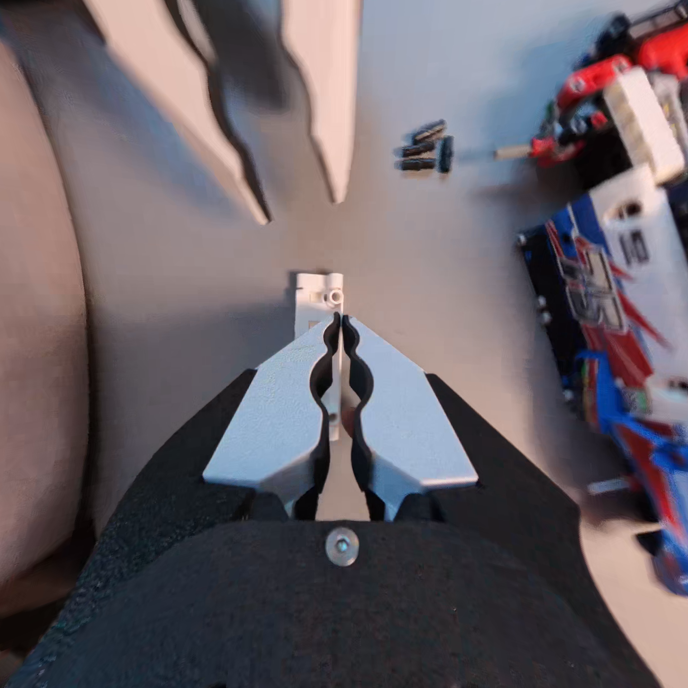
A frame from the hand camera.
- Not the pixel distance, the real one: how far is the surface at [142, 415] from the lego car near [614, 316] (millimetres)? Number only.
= 246
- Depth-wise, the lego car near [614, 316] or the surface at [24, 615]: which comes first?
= lego car near [614, 316]
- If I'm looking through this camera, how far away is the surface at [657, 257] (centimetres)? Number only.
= 9.8
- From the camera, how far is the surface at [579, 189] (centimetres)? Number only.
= 14.2
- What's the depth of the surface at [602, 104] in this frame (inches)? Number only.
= 4.6
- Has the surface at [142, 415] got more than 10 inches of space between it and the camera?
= no
